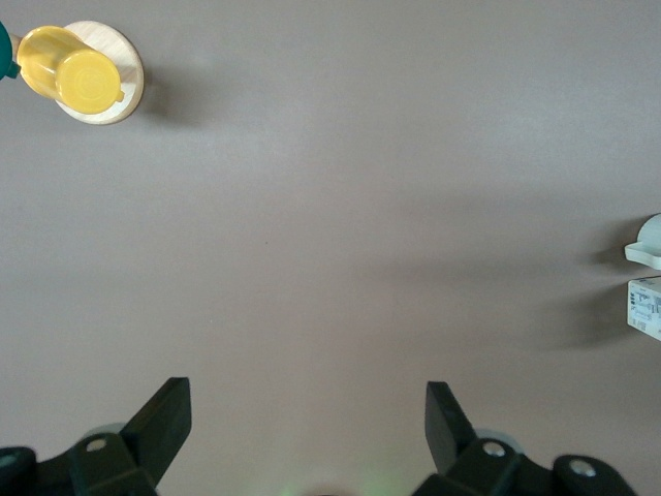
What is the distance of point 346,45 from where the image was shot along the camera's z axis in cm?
53.4

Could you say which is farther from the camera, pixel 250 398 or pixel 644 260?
pixel 250 398

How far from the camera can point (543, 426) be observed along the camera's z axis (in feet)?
2.140

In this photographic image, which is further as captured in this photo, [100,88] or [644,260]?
[644,260]

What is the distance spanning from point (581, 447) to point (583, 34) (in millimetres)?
633

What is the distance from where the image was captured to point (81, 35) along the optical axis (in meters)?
0.513

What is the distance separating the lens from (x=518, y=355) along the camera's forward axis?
62.6 centimetres

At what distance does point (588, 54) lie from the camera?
1.738 feet

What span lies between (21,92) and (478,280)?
0.709m

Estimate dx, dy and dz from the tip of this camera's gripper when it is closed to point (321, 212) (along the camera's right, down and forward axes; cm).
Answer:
(-0.7, -12.1, 42.0)

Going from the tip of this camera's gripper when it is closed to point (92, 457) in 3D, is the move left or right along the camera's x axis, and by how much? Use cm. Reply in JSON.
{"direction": "left", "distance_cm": 5.0}

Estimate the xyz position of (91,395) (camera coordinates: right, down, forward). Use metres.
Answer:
(-0.402, 0.237, 0.658)

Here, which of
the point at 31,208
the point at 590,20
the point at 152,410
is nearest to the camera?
the point at 152,410

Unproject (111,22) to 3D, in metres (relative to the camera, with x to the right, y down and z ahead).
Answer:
(-0.299, -0.310, 0.533)

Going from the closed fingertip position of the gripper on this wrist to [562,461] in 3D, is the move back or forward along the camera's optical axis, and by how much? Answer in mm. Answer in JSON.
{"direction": "back", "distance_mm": 67}

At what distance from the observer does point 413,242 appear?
0.591 m

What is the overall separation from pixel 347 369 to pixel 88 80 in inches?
20.05

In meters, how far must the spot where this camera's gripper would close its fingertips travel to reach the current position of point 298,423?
0.545

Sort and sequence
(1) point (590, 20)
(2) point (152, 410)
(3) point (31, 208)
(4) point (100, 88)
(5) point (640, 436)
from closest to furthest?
(2) point (152, 410) < (4) point (100, 88) < (1) point (590, 20) < (3) point (31, 208) < (5) point (640, 436)

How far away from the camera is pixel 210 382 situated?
0.648m

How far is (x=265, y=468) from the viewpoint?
2.234ft

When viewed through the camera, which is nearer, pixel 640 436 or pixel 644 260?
pixel 644 260

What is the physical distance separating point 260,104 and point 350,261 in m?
0.257

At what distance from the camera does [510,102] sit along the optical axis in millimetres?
545

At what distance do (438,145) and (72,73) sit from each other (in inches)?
17.30

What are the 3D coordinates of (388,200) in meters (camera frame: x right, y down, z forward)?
(0.079, -0.074, 0.578)

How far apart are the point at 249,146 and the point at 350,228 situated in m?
0.186
